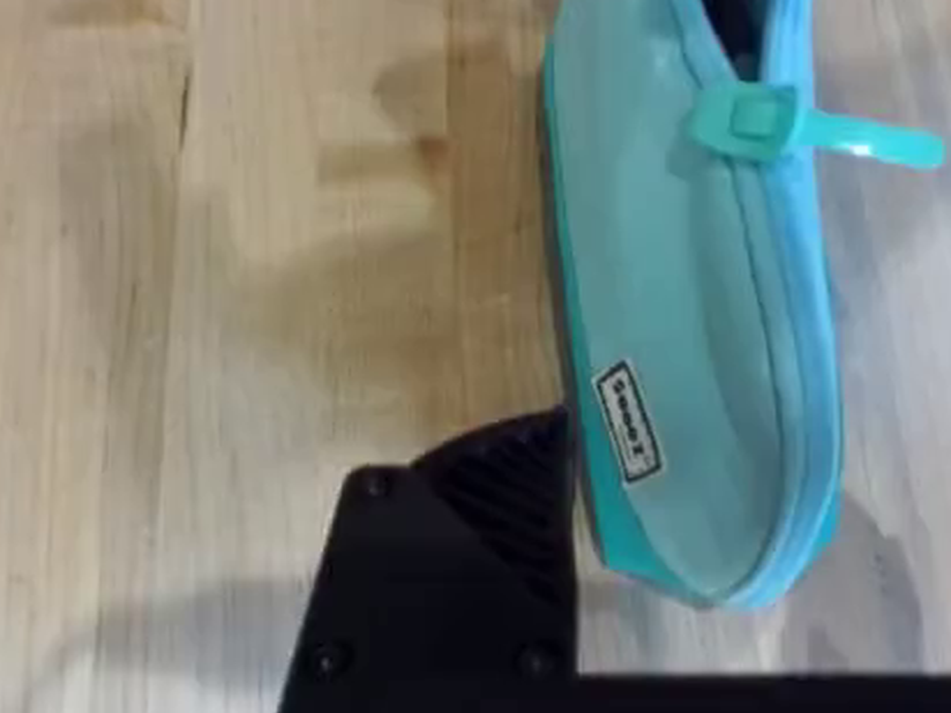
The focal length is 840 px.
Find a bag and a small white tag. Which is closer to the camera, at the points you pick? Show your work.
Bag: at (695, 291), depth ≈ 21.7 cm
Small white tag: at (628, 423), depth ≈ 24.0 cm
Depths: 21.7 < 24.0
Closer: bag
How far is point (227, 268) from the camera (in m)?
0.279
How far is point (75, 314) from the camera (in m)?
0.267
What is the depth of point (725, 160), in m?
0.207
